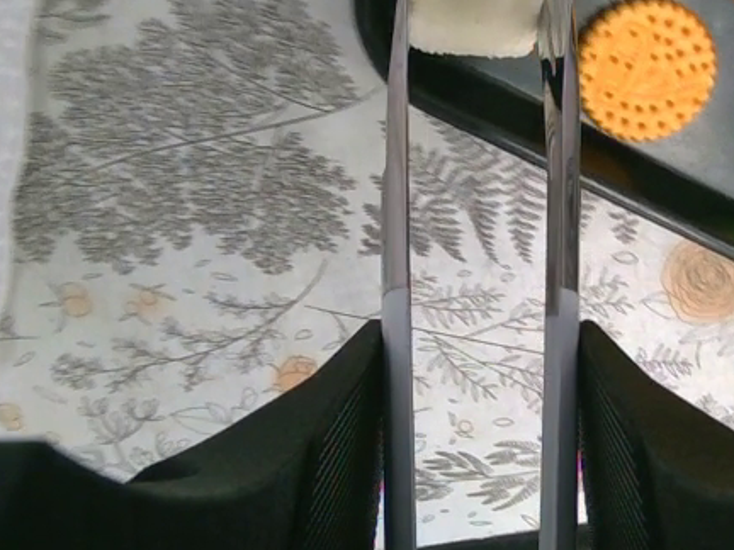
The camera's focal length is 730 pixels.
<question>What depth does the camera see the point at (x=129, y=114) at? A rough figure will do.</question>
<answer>About 28 cm</answer>
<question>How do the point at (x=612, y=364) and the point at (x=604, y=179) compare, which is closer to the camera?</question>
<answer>The point at (x=612, y=364)</answer>
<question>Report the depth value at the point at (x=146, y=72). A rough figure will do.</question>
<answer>About 27 cm</answer>
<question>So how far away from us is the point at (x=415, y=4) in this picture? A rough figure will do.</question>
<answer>About 16 cm</answer>
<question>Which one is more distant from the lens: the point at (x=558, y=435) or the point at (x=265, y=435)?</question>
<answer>The point at (x=558, y=435)</answer>
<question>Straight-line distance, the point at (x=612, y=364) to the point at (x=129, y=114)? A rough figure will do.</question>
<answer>About 22 cm</answer>
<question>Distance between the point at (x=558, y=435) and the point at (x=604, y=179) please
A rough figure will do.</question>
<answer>About 13 cm</answer>
